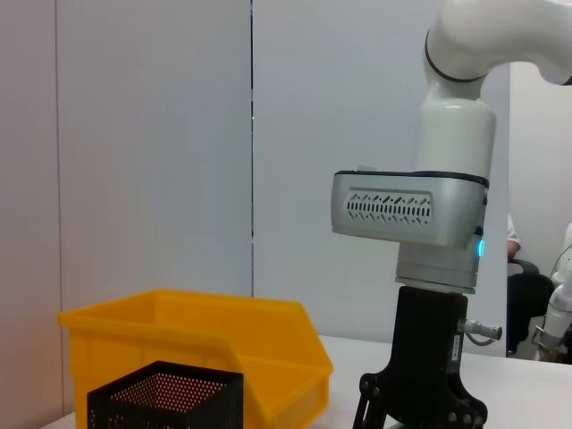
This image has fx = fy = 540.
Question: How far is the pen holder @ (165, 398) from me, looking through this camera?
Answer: 38.8 cm

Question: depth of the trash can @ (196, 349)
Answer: 43.6 cm

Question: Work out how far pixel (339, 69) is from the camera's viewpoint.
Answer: 87.0 cm

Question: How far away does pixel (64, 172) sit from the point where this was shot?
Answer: 58.4 cm

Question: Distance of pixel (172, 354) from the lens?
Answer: 45.0 cm

